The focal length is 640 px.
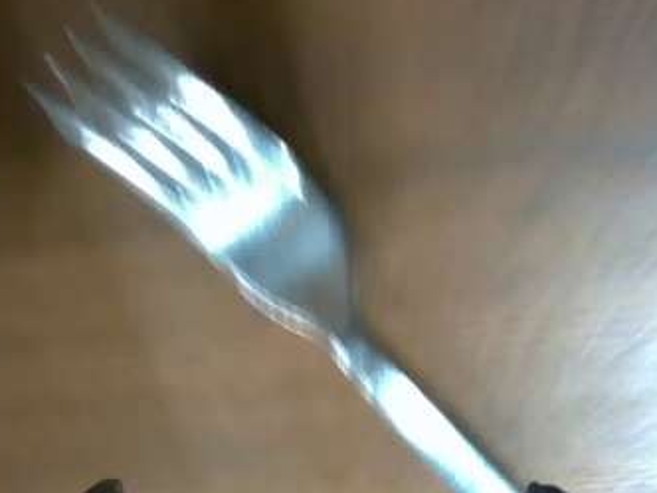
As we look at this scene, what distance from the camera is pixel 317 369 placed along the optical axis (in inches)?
5.73

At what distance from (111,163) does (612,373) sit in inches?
4.50

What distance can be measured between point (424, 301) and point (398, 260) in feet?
0.036

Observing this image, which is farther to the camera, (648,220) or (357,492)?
(357,492)

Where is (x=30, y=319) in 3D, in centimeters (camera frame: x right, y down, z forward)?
(-7.0, 1.7, 15.0)

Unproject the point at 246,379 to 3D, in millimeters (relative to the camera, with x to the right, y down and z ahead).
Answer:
(-19, 31, 149)

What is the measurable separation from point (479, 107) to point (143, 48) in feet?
0.209

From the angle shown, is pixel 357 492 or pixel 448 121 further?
pixel 357 492

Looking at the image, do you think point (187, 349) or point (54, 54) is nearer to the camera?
point (54, 54)

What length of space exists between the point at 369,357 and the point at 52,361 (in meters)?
0.077

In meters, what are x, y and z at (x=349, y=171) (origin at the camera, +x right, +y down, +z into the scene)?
(0.004, -0.015, 0.127)

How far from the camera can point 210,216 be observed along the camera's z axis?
13.3 centimetres

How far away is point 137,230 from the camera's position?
0.137 m

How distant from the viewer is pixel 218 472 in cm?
16.1

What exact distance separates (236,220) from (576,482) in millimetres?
100

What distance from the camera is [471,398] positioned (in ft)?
0.471

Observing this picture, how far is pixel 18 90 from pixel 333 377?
0.089 m

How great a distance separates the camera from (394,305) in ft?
0.448

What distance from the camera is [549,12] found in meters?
0.112

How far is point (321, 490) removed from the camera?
15.9cm

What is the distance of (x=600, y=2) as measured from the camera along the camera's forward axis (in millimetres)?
110
